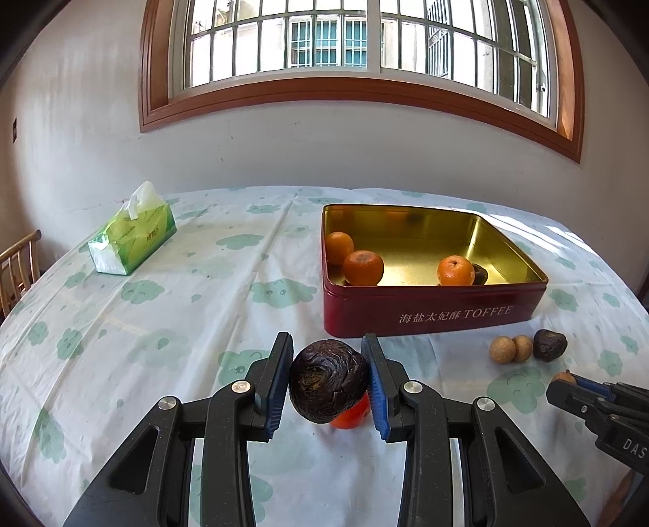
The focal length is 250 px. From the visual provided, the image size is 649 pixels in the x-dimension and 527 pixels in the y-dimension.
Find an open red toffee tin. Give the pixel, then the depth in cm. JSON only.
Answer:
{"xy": [426, 312], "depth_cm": 18.7}

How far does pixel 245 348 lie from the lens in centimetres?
18.8

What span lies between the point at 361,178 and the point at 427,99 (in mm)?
296

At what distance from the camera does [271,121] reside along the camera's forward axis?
22.70 inches

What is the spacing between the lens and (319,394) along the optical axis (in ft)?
0.30

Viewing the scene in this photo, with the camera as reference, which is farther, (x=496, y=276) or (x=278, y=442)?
(x=496, y=276)

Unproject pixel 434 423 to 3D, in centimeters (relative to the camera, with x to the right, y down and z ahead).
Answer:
(3.3, 4.5, 6.1)

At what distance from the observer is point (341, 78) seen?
0.49 m

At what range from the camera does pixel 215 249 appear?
317mm

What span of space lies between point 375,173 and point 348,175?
0.07 metres

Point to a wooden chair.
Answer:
(16, 268)

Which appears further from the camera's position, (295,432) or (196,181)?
(196,181)

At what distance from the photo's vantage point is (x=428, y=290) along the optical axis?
0.17 metres

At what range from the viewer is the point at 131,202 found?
26.5cm

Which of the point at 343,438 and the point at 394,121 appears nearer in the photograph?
the point at 343,438

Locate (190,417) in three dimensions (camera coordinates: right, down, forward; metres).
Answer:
(-0.046, 0.048, 0.065)

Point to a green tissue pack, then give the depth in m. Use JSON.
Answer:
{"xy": [132, 237], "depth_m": 0.268}

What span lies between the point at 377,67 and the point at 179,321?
0.79 m

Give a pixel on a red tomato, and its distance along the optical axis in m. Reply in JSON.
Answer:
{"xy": [352, 416], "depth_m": 0.125}

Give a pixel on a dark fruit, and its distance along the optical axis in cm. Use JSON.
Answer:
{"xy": [481, 275], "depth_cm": 24.3}

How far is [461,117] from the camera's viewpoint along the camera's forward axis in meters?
0.51

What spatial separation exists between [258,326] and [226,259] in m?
0.13
